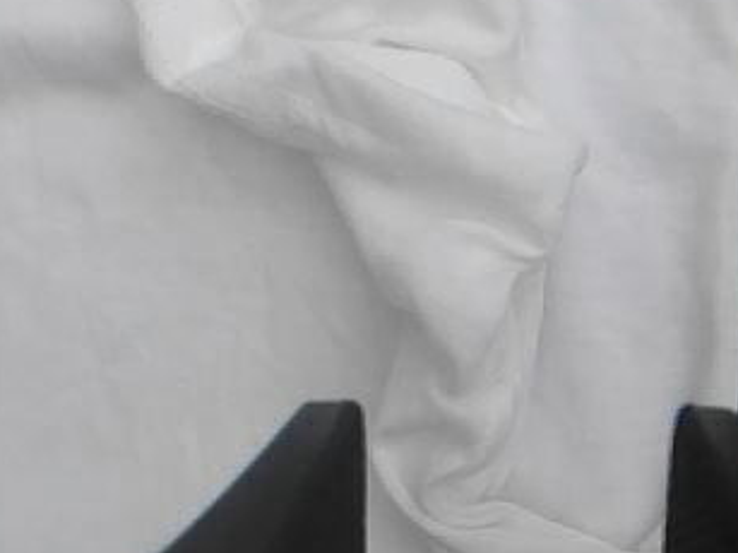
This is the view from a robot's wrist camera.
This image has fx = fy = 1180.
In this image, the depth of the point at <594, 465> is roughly 251 millimetres.
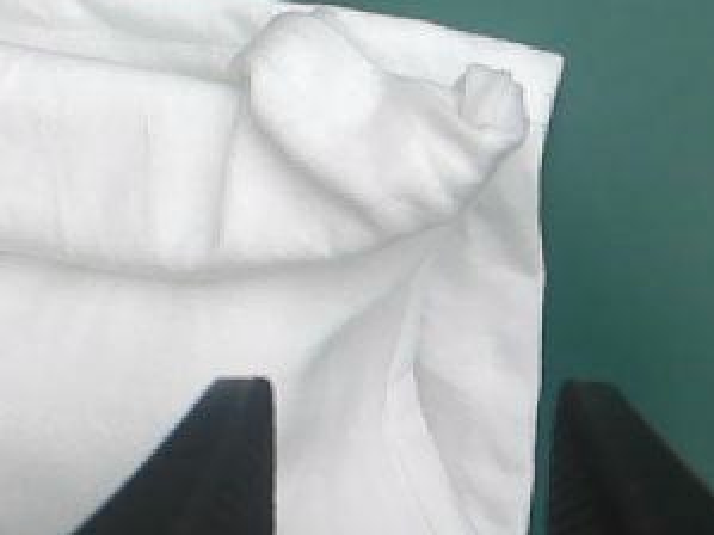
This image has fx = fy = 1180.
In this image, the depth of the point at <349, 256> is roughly 218 millimetres.
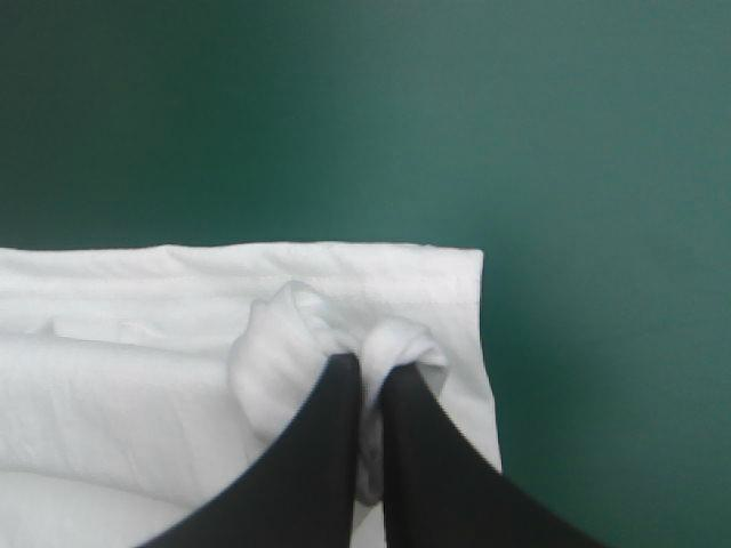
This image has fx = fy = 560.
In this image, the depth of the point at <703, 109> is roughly 180 millimetres.
